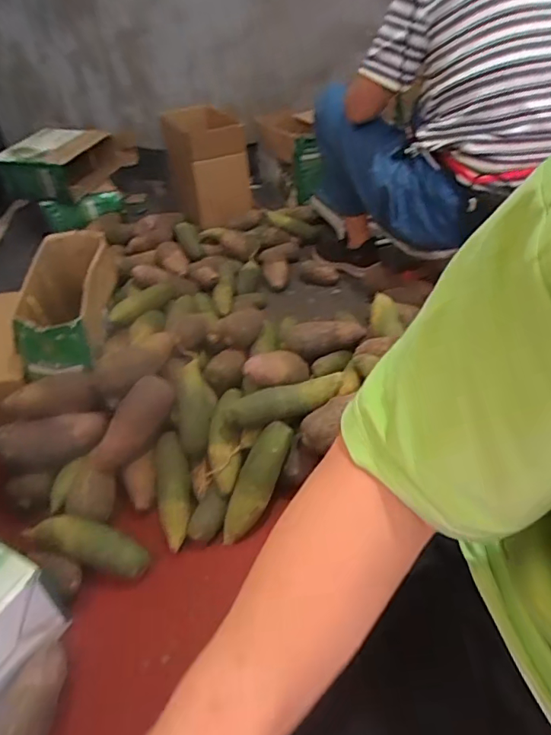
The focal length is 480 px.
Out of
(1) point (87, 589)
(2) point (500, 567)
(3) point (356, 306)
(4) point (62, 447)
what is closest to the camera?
(2) point (500, 567)

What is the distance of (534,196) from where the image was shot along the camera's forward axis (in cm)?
18.3

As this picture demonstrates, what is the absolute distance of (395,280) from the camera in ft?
4.286

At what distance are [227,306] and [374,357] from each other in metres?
0.472

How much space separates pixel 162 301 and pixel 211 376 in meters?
0.336

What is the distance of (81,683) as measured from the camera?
0.669 metres

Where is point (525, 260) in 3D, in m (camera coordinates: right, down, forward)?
(0.092, -0.040, 0.178)

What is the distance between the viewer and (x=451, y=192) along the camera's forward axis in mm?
991

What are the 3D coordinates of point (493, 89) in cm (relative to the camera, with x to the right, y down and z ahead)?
(40.1, -51.1, 88.5)

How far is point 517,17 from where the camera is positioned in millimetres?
875

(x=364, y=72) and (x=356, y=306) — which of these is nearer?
(x=364, y=72)

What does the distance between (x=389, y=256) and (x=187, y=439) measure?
3.180ft

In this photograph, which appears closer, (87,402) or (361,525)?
(361,525)

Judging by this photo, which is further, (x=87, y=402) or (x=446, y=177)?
(x=446, y=177)

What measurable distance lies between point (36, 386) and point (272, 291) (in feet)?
2.323

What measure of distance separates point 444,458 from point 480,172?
0.884 meters

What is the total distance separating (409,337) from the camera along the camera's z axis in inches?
10.22

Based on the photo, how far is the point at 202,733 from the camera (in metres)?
0.171

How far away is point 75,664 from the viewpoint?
68.4 centimetres

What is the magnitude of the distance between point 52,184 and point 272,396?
1.364 m

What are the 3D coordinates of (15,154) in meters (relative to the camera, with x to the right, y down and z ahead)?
(-0.884, -0.726, 1.638)

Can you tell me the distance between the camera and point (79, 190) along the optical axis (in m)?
1.782

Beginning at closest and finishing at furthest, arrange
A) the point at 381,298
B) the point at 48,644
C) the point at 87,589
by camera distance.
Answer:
1. the point at 48,644
2. the point at 87,589
3. the point at 381,298
